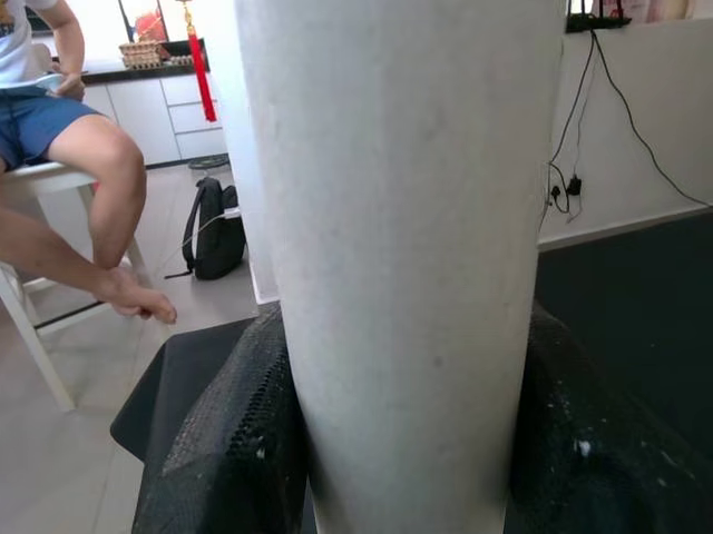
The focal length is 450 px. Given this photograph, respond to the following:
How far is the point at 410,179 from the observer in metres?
0.051

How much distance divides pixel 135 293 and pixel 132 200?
0.248m

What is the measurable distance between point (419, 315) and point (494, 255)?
0.037ft

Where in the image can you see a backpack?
[217, 239]

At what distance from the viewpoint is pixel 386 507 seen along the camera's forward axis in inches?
2.56

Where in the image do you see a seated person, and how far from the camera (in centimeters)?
[79, 145], 95.6 centimeters

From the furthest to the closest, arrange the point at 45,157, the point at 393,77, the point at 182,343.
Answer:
the point at 45,157
the point at 182,343
the point at 393,77

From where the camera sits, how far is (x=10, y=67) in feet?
3.232

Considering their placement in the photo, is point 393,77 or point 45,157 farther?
point 45,157

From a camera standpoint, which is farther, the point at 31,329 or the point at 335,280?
the point at 31,329

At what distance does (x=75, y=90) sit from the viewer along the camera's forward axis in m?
1.097

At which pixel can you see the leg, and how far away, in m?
[412,223], 0.051 m

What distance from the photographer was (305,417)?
66mm

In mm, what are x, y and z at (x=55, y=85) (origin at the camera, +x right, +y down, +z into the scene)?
(-713, -431, 1055)

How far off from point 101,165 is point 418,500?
109.1cm

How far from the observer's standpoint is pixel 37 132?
3.166 ft

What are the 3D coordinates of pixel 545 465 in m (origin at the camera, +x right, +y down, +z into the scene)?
(0.025, 0.027, 0.061)

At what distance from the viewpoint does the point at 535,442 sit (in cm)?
6.3

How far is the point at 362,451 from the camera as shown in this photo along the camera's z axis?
61 millimetres

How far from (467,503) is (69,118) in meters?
1.165
